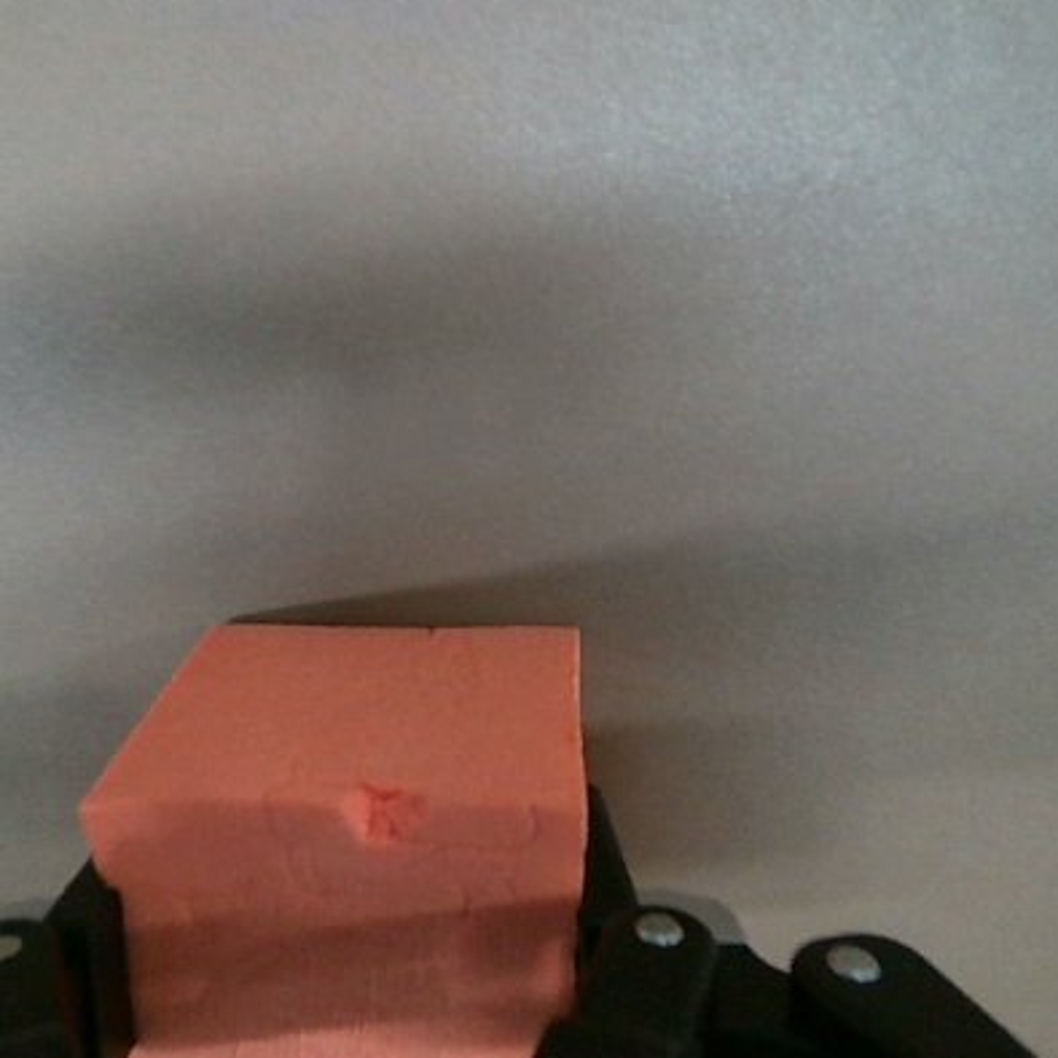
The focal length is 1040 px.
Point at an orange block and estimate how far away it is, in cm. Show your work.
Location: (337, 823)
Edges: (98, 861), (581, 861)
Span in the image = 581 - 98 = 483 px
Actual span ~ 5.8 cm
Depth = focal length * actual span / span in the image = 1040 * 5.8 / 483 = 12.5 cm
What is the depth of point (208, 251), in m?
0.166
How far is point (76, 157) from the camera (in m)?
0.166
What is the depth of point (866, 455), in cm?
16.1
